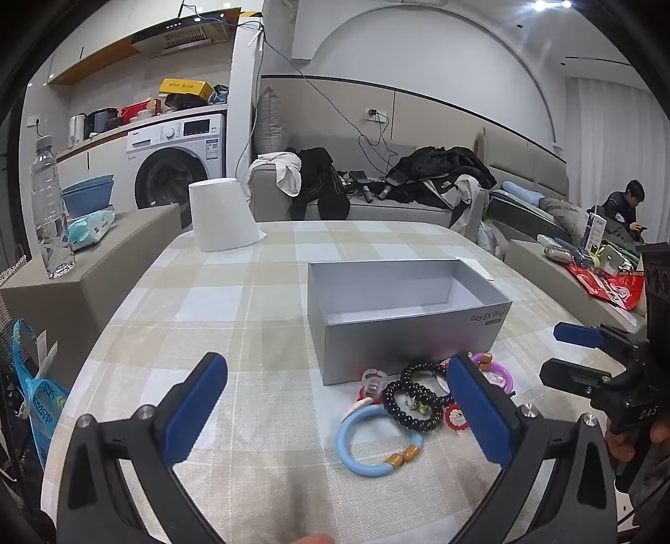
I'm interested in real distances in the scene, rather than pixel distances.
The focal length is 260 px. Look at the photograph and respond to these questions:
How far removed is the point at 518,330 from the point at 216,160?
1.399m

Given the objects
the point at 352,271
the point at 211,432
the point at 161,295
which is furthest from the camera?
the point at 161,295

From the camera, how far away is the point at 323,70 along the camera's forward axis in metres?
1.399

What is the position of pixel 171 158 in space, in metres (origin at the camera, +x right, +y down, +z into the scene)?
(-0.838, -0.649, 1.010)

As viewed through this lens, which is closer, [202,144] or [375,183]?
[202,144]

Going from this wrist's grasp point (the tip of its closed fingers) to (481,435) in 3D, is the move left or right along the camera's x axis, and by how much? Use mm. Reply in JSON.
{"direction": "right", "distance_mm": 50}

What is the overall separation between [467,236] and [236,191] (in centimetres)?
138.7

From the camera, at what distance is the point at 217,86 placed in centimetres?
100.3

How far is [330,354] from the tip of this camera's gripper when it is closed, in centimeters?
5.1

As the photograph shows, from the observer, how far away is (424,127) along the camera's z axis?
170.6 cm

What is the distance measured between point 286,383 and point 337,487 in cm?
9.5

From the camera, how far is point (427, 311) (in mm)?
295

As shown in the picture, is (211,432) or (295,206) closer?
(211,432)

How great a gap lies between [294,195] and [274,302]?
931 mm

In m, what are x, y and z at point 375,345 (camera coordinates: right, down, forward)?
(0.030, 0.045, 0.185)

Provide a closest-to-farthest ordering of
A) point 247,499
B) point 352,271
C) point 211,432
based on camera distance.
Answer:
point 247,499 < point 211,432 < point 352,271

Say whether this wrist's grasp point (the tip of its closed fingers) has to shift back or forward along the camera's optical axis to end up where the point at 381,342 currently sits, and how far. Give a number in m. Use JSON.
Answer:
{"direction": "forward", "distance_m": 0.054}

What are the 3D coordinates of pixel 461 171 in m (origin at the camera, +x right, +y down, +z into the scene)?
(0.757, -0.683, 1.305)

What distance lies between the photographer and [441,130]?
1734 millimetres

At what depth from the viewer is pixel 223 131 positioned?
3.530 feet

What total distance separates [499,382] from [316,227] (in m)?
0.461

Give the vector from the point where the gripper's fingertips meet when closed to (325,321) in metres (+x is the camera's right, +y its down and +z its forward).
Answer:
(-0.006, -0.011, 0.040)

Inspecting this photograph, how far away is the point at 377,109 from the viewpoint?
159.2 cm

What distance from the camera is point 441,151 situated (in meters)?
1.370

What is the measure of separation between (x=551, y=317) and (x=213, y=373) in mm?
438

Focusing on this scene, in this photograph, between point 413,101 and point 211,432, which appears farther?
point 413,101

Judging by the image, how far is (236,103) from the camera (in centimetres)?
101.6
